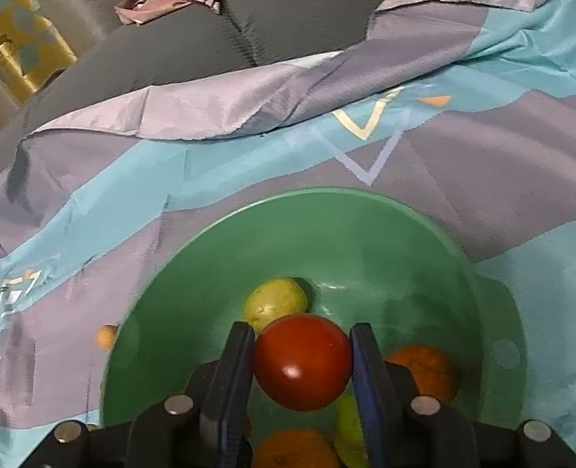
Input: between the surface at (553, 60) and the surface at (297, 29) which is further from camera
Output: surface at (297, 29)
Input: Say the depth of the surface at (336, 33). In cm, please. Just the number.
Output: 46.7
Input: Find out if the surface at (288, 99) is farther than 20cm from the camera
Output: Yes.
Input: For this photo, is the surface at (70, 104) or the surface at (453, 389) closer to the camera?
Output: surface at (453, 389)
Input: Please estimate how far the surface at (336, 33) lies from the surface at (453, 389). In cm, please. Just the number.
Output: 47.0
Input: Determine the distance from the surface at (288, 99) to the surface at (553, 60). In cm, please. Just the number.
Output: 30.7
Input: How far does the camera sit from the surface at (167, 121)? In cm, please. Just the number.
Output: 49.3
